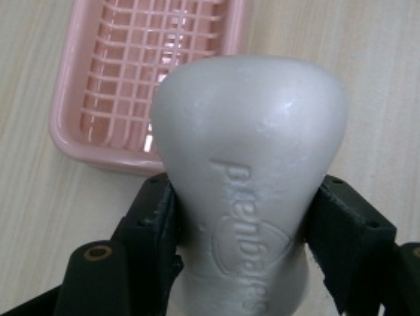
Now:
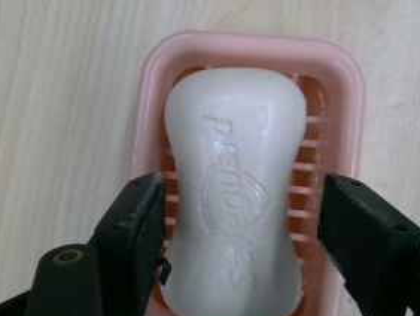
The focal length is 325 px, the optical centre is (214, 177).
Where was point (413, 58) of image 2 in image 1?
out of view
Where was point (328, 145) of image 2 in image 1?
[224, 10]
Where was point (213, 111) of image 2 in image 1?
moved
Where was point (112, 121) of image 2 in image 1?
[70, 16]
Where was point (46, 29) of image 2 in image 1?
out of view
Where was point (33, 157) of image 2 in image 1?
[3, 43]
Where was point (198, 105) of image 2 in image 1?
moved
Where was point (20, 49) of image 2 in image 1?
out of view
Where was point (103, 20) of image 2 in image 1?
out of view
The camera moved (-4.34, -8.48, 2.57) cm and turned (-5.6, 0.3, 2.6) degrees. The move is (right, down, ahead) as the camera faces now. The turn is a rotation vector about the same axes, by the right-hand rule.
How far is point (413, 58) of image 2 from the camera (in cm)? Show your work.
Match in image 1: out of view, so can't triangulate
Depth by eye: about 14.6 cm
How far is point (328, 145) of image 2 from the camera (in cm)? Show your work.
Match in image 1: (224, 10)
Lens distortion: small
With the camera's turn undone = (224, 10) rotated by (5.6, -0.3, -2.6) degrees = (214, -33)
Disparity in y = -33 - 145 = -178 px
Pixels from centre = -33 - 177 = -210 px
Depth = (focal length * move down - pixels from centre * move ahead) / disparity = (325 * (-8.48) - (-210) * 2.57) / (-178) = (-2756 - (-539.7)) / (-178) = -2216.3 / (-178) = 12.5 cm
